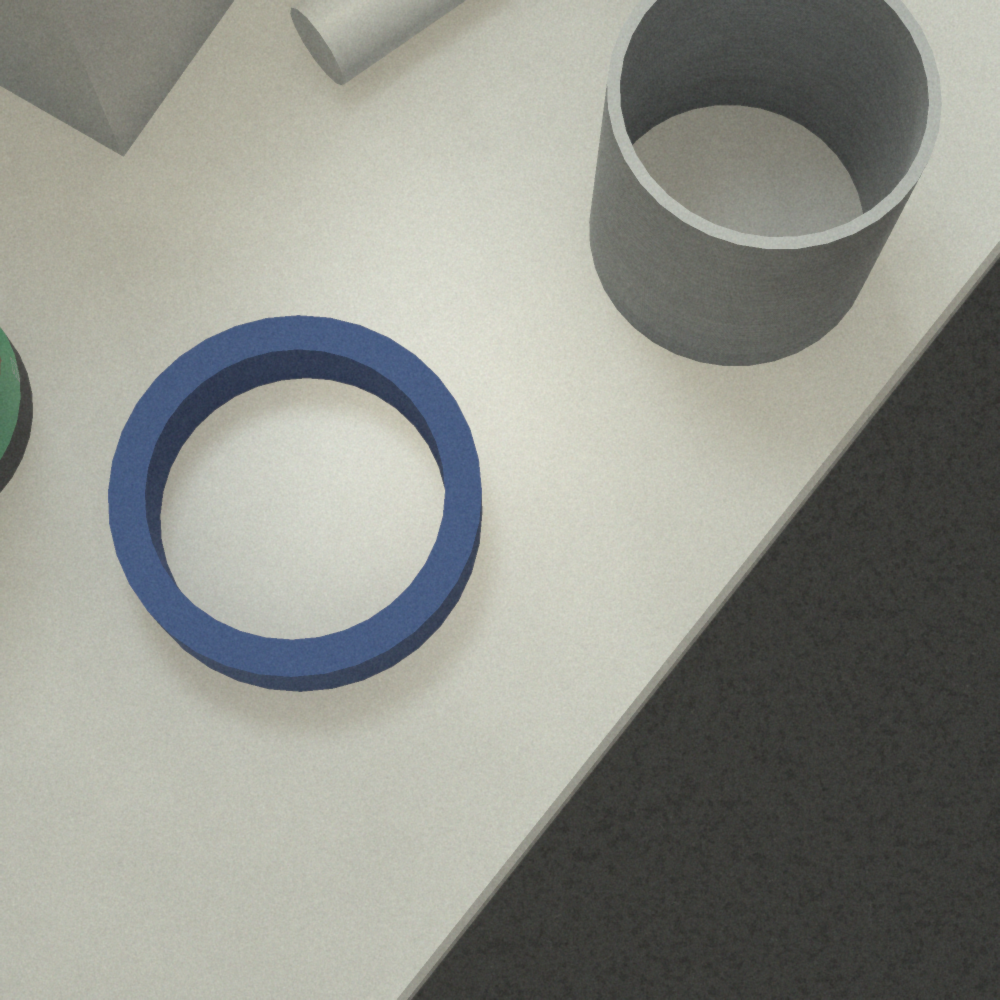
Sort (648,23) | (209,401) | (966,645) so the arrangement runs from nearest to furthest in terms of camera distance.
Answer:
(648,23) < (209,401) < (966,645)

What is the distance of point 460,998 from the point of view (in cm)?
115.0

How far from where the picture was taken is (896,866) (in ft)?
3.842

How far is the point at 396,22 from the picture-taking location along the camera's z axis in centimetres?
52.7

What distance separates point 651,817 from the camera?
117.8 centimetres

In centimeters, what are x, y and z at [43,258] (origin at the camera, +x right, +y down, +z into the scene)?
(-12.5, -6.6, 53.0)

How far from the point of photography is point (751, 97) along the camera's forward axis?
1.749 ft

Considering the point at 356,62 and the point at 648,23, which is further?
the point at 356,62

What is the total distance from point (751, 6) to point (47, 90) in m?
0.190

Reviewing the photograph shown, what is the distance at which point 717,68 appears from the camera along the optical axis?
0.516 m

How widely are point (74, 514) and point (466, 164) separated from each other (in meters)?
0.144

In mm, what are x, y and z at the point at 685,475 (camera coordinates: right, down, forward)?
(50, -7, 516)

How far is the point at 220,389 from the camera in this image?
50.9 cm

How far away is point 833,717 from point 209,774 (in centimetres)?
75.5

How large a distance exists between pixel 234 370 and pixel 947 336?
0.839 metres

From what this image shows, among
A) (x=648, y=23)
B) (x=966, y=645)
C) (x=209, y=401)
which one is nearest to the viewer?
(x=648, y=23)

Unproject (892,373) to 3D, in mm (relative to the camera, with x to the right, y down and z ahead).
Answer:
(106, -34, 523)

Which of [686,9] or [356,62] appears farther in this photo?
[356,62]

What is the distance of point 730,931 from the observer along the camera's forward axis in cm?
116.1

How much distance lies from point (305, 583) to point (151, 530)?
0.043 m

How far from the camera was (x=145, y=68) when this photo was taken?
20.48 inches

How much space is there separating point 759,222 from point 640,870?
2.320ft

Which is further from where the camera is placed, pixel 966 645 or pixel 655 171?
pixel 966 645
